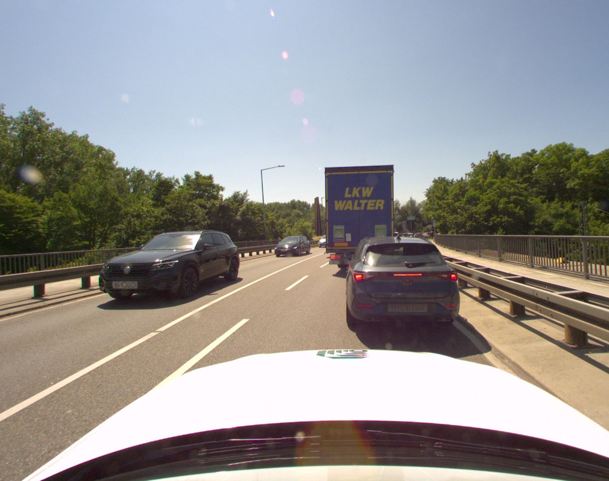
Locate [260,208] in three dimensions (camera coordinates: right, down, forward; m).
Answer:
(-4.80, -3.69, 36.21)

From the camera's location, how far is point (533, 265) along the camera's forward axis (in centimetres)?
915

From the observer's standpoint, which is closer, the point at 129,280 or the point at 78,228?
the point at 129,280

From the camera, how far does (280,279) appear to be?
10.9 meters

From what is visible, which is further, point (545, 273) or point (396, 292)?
point (545, 273)

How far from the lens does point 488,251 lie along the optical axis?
12.3 m

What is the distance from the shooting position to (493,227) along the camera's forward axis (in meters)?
41.7

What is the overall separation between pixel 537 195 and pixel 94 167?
79.8 m

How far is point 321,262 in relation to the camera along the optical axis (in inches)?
687

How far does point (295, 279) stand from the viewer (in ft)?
35.0

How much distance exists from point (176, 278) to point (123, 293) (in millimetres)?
1510

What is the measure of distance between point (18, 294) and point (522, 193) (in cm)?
5478

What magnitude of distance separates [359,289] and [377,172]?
25.7 ft

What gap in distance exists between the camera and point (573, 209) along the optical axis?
1545 inches

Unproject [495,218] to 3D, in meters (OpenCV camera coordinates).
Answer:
(25.42, -2.83, 38.60)

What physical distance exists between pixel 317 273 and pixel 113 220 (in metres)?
39.9

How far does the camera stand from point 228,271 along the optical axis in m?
10.8

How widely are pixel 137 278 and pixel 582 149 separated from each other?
70055mm

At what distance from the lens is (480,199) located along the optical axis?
44705 mm

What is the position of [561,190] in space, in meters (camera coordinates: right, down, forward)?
(49.02, -9.31, 54.02)

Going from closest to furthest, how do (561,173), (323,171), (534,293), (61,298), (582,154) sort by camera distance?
(534,293) < (61,298) < (323,171) < (582,154) < (561,173)

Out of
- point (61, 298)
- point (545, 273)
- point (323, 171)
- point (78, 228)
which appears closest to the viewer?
point (545, 273)

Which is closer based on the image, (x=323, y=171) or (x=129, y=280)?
(x=129, y=280)
